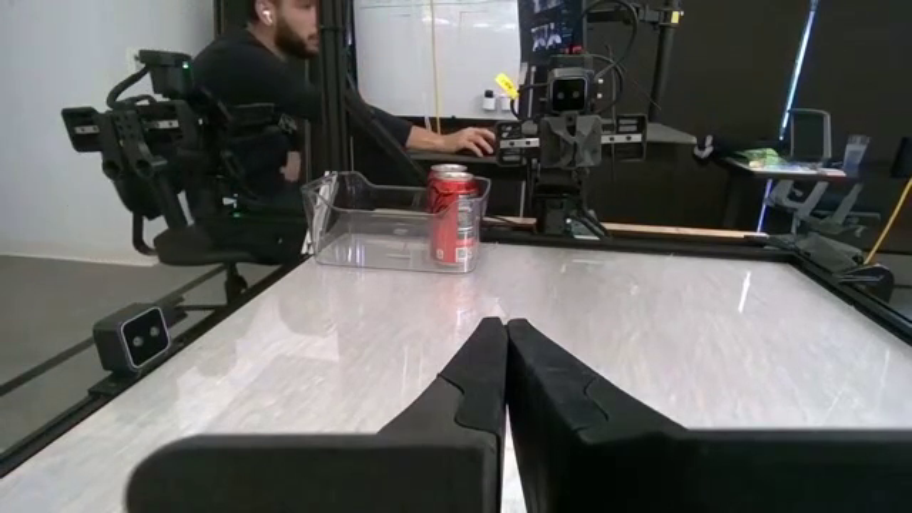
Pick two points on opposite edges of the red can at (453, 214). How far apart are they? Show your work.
Real size ≈ 14.9 cm
Edges: (453, 164), (453, 265)
Size in the image = 265 - 164 = 101 px
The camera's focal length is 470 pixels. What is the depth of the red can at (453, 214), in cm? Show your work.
Distance from the camera = focal length * real size / size in the image = 470 * 14.9 / 101 = 69.3 cm
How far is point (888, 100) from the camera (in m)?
2.661
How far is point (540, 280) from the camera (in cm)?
63.2
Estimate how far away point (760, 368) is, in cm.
44.3
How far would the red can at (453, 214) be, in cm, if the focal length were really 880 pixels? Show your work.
Distance from the camera = focal length * real size / size in the image = 880 * 14.9 / 101 = 129.8 cm
